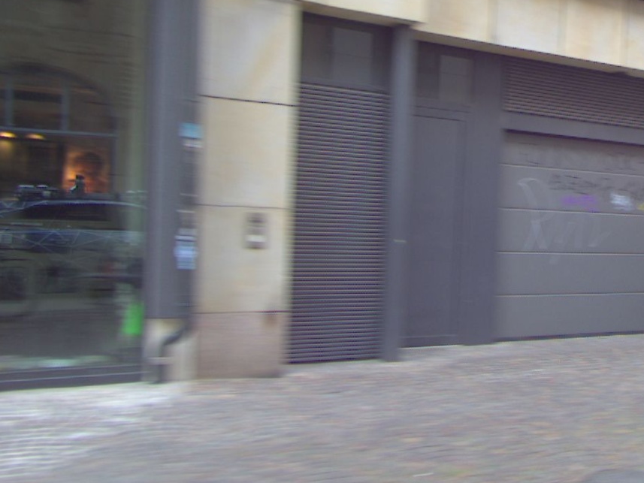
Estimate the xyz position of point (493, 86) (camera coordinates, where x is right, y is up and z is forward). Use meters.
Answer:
(1.83, 1.61, 7.82)

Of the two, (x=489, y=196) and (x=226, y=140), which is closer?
(x=226, y=140)

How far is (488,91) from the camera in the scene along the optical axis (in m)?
7.84

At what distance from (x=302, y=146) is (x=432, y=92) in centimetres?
167

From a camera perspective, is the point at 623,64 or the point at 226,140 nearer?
the point at 226,140

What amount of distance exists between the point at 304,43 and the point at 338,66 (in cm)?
35

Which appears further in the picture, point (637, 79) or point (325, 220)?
point (637, 79)

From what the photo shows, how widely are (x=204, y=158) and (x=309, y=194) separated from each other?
1069 millimetres

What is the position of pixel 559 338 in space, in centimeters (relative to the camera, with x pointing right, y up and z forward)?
(268, -107, 812)

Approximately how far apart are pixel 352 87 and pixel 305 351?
2392 millimetres

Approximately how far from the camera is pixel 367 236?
23.3ft

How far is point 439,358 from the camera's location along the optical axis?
23.4 ft

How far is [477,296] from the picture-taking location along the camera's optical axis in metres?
7.94

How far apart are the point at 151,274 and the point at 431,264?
2.96m

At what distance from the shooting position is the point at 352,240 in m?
7.09

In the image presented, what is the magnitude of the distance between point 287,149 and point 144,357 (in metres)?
2.10

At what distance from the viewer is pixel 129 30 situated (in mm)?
6041

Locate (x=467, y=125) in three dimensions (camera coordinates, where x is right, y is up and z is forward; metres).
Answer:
(1.54, 1.19, 7.78)

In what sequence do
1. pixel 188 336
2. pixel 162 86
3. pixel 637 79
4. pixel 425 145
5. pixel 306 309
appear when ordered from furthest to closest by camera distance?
1. pixel 637 79
2. pixel 425 145
3. pixel 306 309
4. pixel 188 336
5. pixel 162 86

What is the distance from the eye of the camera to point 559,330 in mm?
8412

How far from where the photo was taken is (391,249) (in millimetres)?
7052

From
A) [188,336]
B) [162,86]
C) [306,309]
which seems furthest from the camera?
[306,309]

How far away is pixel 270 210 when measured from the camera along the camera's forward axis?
6.46m
